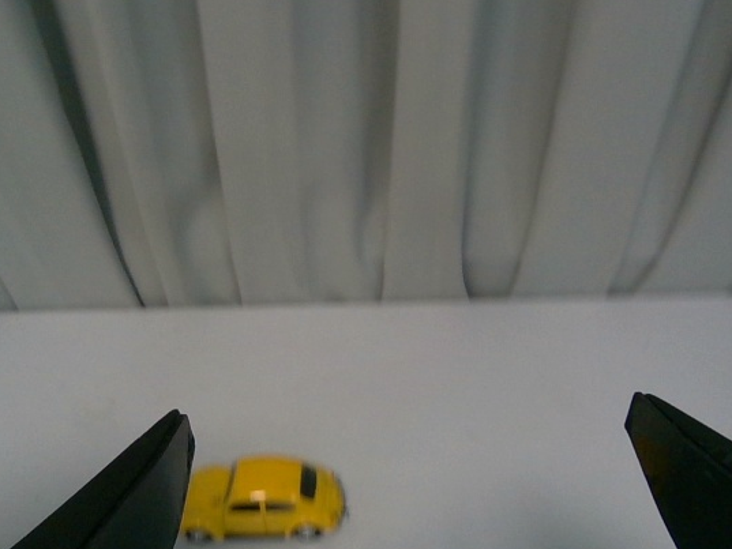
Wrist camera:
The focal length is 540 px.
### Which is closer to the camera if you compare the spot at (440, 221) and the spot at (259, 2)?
The spot at (259, 2)

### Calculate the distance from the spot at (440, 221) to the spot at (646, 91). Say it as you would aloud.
One hundred seventy-seven millimetres

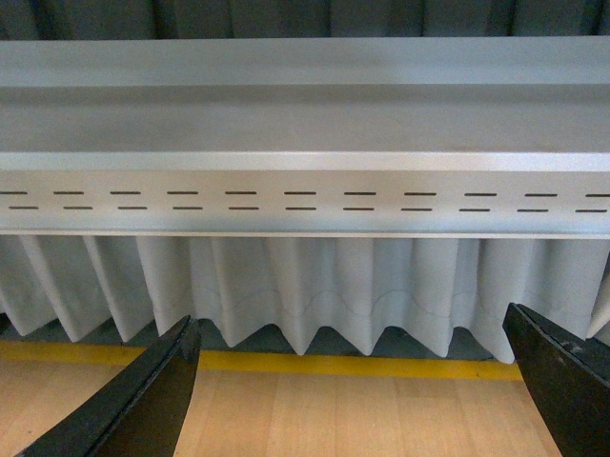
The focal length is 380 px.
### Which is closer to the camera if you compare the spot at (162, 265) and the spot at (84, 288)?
The spot at (162, 265)

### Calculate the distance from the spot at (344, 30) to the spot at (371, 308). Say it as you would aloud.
Five hundred one millimetres

